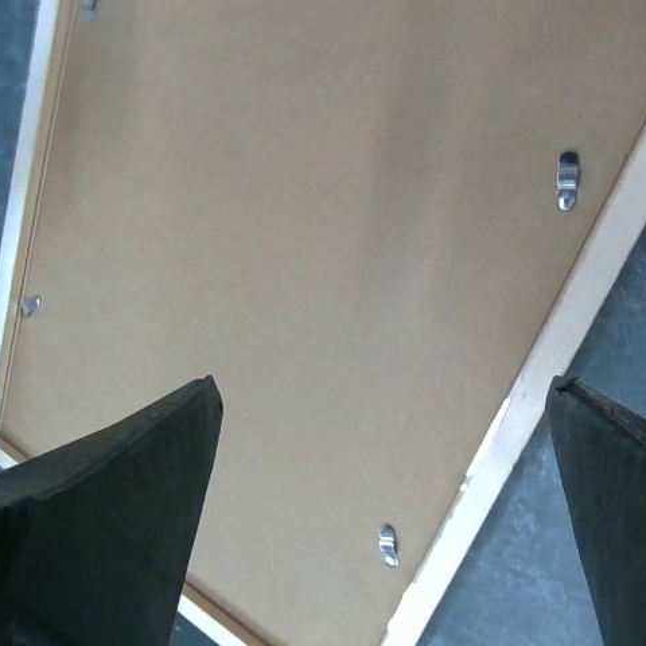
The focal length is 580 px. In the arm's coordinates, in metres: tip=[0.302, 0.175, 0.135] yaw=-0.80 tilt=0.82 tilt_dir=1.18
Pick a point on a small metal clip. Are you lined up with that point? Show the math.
Small metal clip: pixel (568, 160)
Spot straight below the gripper: (496, 322)
Offset right in the image ≈ 0.029 m
Offset up in the image ≈ 0.069 m
Image right, in the arm's axes = (cos(yaw), sin(yaw)) = (cos(-0.80), sin(-0.80)) = (0.697, -0.717)
Image up, in the arm's axes = (-sin(yaw), cos(yaw)) = (0.717, 0.697)
Move = offset right × image right + offset up × image up = 0.029 × (0.697, -0.717) + 0.069 × (0.717, 0.697) = (0.070, 0.027) m
Target = tip + move = (0.302, 0.175) + (0.070, 0.027) = (0.372, 0.202) m
Length of the move = √(0.070² + 0.027²) = 0.075 m
Lined up (within 0.02 m)? 0.075 ≥ 0.02, so no
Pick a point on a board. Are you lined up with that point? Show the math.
Board: pixel (290, 232)
Spot straight below the gripper: (496, 322)
Offset right in the image ≈ -0.108 m
Offset up in the image ≈ 0.041 m
Image right, in the arm's axes = (cos(yaw), sin(yaw)) = (cos(-0.80), sin(-0.80)) = (0.697, -0.717)
Image up, in the arm's axes = (-sin(yaw), cos(yaw)) = (0.717, 0.697)
Move = offset right × image right + offset up × image up = -0.108 × (0.697, -0.717) + 0.041 × (0.717, 0.697) = (-0.046, 0.106) m
Target = tip + move = (0.302, 0.175) + (-0.046, 0.106) = (0.256, 0.281) m
Length of the move = √((-0.046)² + 0.106²) = 0.116 m
Lined up (within 0.02 m)? 0.116 ≥ 0.02, so no
